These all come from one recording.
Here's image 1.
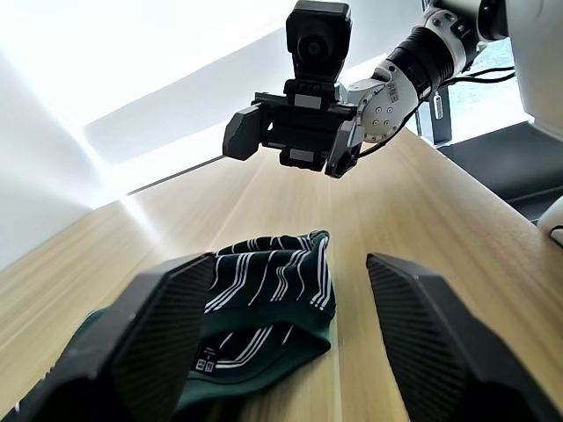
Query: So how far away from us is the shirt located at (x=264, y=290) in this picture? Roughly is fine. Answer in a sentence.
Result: The camera sees the shirt located at (x=264, y=290) at a depth of 8 inches.
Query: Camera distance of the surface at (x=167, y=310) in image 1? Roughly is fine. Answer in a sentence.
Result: The photo places the surface at (x=167, y=310) in image 1 at a depth of 3 inches.
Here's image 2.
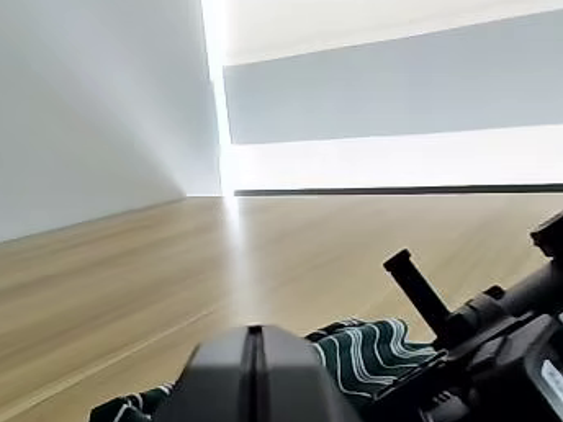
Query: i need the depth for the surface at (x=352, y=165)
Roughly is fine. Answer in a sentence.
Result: From the lens, the surface at (x=352, y=165) is about 36 inches away.
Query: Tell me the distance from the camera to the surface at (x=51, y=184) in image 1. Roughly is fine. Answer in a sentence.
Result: The camera is separated from the surface at (x=51, y=184) in image 1 by 31 inches.
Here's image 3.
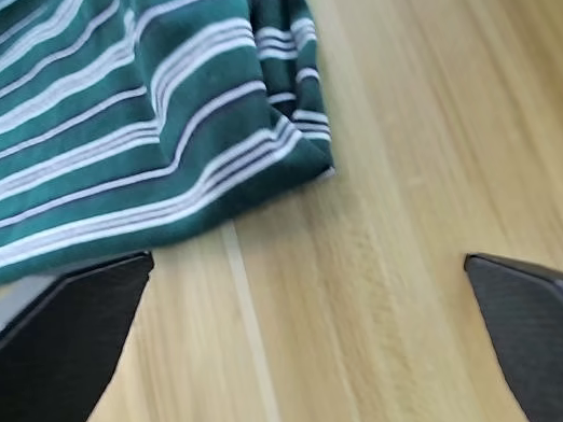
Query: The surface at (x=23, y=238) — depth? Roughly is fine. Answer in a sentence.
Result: The z-distance from the camera to the surface at (x=23, y=238) is 7 inches.
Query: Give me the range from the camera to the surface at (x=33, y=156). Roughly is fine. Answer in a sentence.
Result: The estimated depth of the surface at (x=33, y=156) from the camera is 7 inches.
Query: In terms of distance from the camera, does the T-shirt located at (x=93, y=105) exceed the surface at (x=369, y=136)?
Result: yes
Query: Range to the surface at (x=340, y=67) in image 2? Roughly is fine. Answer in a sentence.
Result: As far as I can tell, the surface at (x=340, y=67) in image 2 is 35 inches from the camera.
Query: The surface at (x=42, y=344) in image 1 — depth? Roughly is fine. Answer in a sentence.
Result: From the lens, the surface at (x=42, y=344) in image 1 is about 11 inches away.
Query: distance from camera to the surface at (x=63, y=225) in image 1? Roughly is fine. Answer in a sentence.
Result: From where the picture was taken, the surface at (x=63, y=225) in image 1 is about 31 inches away.
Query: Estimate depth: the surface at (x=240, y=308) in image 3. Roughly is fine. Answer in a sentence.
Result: The distance from the camera to the surface at (x=240, y=308) in image 3 is 5 inches.
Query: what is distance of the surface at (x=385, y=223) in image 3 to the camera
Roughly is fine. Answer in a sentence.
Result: Relative to the camera, the surface at (x=385, y=223) in image 3 sits at a depth of 4 inches.
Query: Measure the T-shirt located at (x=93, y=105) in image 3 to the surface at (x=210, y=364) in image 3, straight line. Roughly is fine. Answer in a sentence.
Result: From the T-shirt located at (x=93, y=105) in image 3 to the surface at (x=210, y=364) in image 3 it is 5 inches.
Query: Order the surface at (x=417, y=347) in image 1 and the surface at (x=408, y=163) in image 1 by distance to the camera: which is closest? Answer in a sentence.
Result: Between the surface at (x=408, y=163) in image 1 and the surface at (x=417, y=347) in image 1, the nearer to the camera turns out to be the surface at (x=417, y=347) in image 1.
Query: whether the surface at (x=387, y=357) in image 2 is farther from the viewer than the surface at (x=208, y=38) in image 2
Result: no
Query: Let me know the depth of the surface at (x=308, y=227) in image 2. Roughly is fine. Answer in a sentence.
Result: In camera coordinates, the surface at (x=308, y=227) in image 2 has a depth of 26 inches.
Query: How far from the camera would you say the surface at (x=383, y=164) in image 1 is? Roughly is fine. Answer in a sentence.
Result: Relative to the camera, the surface at (x=383, y=164) in image 1 sits at a depth of 14 inches.
